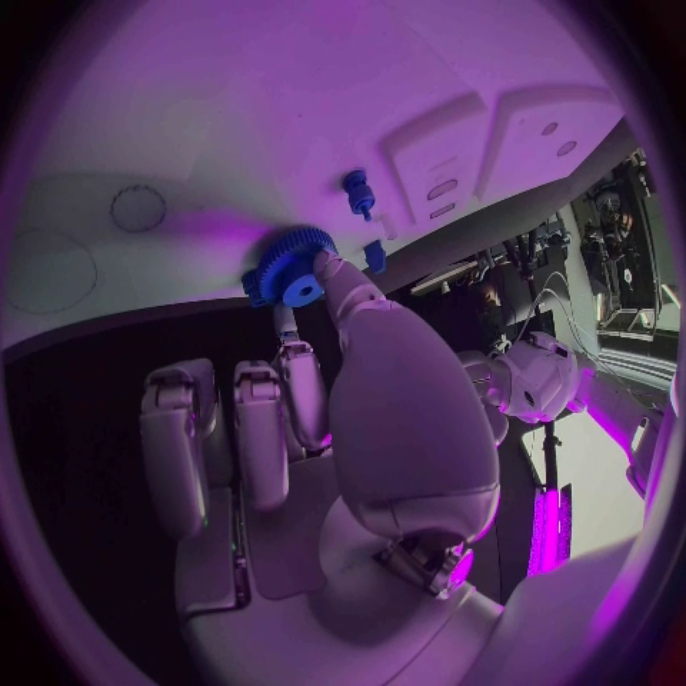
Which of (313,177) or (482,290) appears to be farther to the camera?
(482,290)

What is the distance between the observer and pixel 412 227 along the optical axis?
0.177m

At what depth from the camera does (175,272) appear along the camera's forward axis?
3.56 inches

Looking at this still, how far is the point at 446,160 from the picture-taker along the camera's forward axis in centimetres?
7.9

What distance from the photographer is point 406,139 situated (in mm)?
66

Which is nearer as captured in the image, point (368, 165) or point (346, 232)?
point (368, 165)

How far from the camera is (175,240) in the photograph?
7.1cm

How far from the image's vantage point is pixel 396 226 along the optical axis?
0.534ft

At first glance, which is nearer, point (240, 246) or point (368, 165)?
point (368, 165)

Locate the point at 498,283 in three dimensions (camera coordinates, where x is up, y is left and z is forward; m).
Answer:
(0.371, -1.256, 1.176)

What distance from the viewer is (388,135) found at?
0.066 m

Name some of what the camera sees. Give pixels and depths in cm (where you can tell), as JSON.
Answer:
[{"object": "gear", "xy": [293, 266]}, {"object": "small blue peg", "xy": [355, 189], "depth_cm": 8.8}, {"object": "board", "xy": [286, 99]}]

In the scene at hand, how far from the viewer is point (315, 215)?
11.0cm

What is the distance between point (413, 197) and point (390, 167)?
0.110ft

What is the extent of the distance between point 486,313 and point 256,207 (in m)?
2.242

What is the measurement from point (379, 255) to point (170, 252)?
172 millimetres

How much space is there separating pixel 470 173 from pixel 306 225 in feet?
0.392

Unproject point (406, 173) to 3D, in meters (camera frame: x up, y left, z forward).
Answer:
(0.074, -0.038, 0.086)
